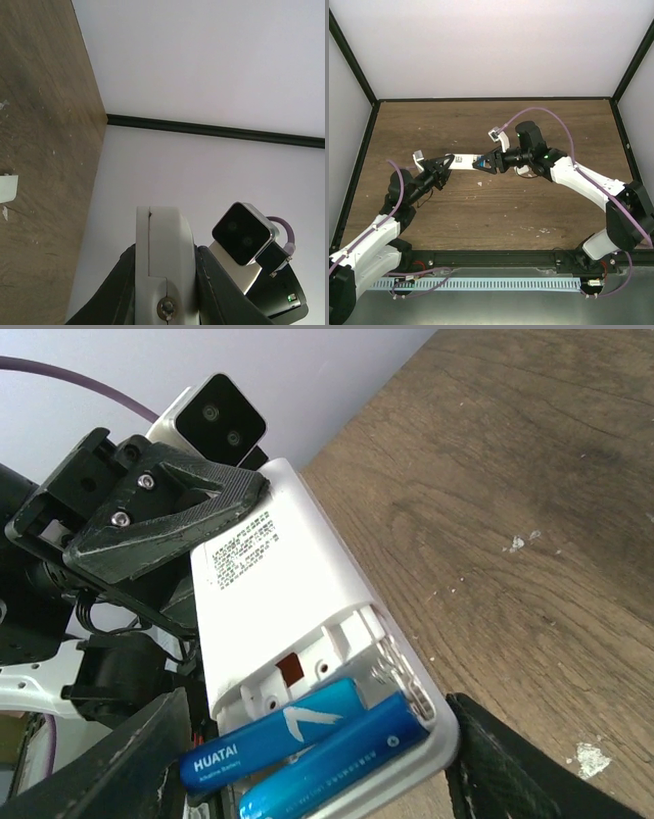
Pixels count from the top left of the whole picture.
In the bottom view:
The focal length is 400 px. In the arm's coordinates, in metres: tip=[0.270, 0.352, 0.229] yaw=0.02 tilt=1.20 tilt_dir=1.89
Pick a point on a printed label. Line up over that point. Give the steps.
Printed label: pixel (240, 548)
Where the gripper would land: (331, 717)
Gap right in the picture ≈ -0.026 m
Gap up in the picture ≈ 0.057 m
Picture right, in the arm's axes = (cos(yaw), sin(yaw)) = (cos(0.02), sin(0.02)) = (1.000, 0.020)
Picture up, in the arm's axes = (-sin(yaw), cos(yaw)) = (-0.020, 1.000)
Move = gap right · picture right + gap up · picture up = -0.026 · (1.000, 0.020) + 0.057 · (-0.020, 1.000) = (-0.027, 0.056) m
New position = tip + move = (0.270, 0.352) + (-0.027, 0.056) = (0.243, 0.408) m
Length of the move = √((-0.027)² + 0.056²) = 0.062 m
Already lined up (within 0.02 m)? 0.062 ≥ 0.02, so no
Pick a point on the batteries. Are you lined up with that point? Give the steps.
Batteries: pixel (337, 763)
Where the gripper would land: (331, 717)
Gap right in the picture ≈ 0.009 m
Gap up in the picture ≈ -0.013 m
Picture right, in the arm's axes = (cos(yaw), sin(yaw)) = (cos(0.02), sin(0.02)) = (1.000, 0.020)
Picture up, in the arm's axes = (-sin(yaw), cos(yaw)) = (-0.020, 1.000)
Move = gap right · picture right + gap up · picture up = 0.009 · (1.000, 0.020) + (-0.013) · (-0.020, 1.000) = (0.009, -0.013) m
New position = tip + move = (0.270, 0.352) + (0.009, -0.013) = (0.279, 0.339) m
Length of the move = √(0.009² + (-0.013)²) = 0.016 m
Lined up (within 0.02 m)? 0.016 < 0.02, so yes
